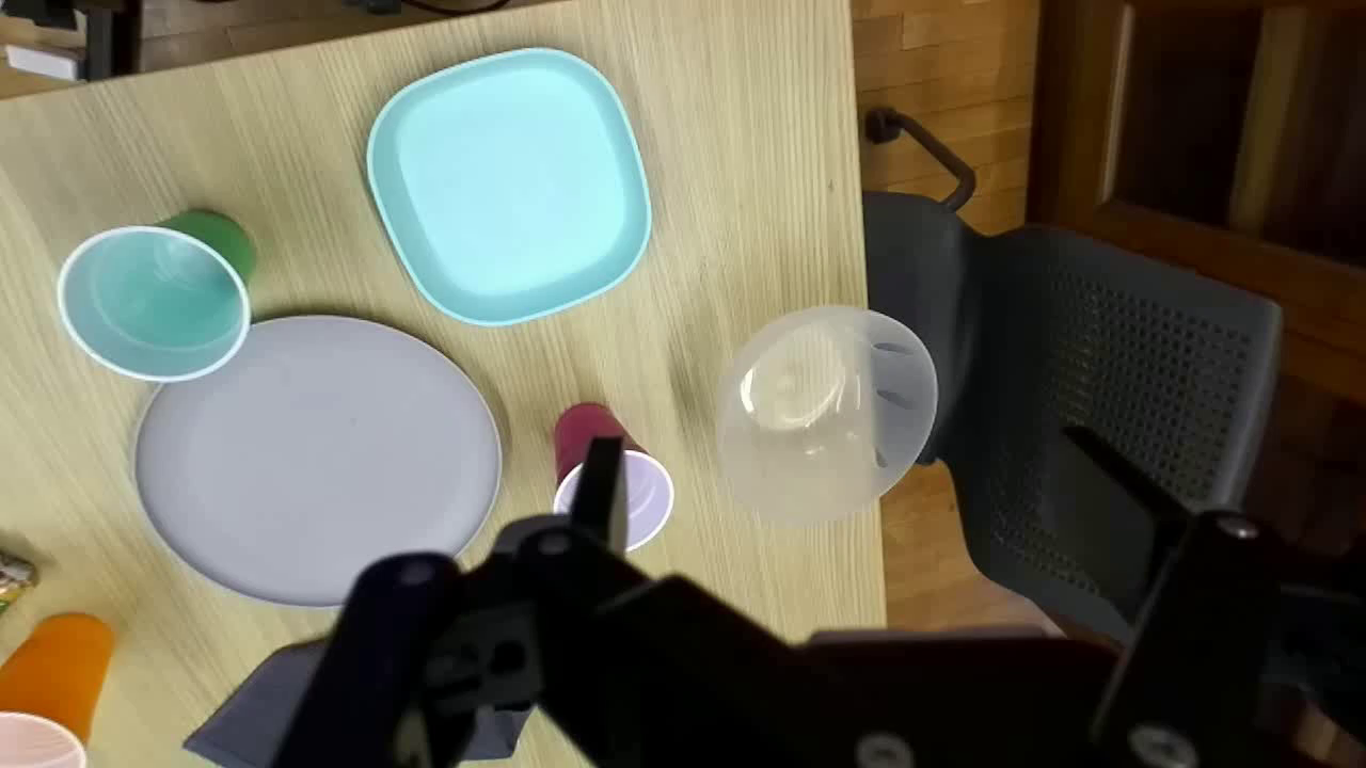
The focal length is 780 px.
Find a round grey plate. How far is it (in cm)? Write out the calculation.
Location: (320, 470)
Edge pixels: (155, 528), (475, 386)
Apparent size = √((475 − 155)² + (528 − 386)²) = 350 px
Actual size ≈ 27.0 cm
Distance = focal length × actual size ÷ apparent size = 780 × 27.0 ÷ 350 = 60.2 cm
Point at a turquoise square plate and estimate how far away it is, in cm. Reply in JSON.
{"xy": [512, 191], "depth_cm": 58.9}
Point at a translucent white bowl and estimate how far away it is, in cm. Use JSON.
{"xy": [795, 470], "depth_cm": 75.7}
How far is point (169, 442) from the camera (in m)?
0.59
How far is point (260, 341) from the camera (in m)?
0.58
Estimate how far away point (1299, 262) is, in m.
1.19
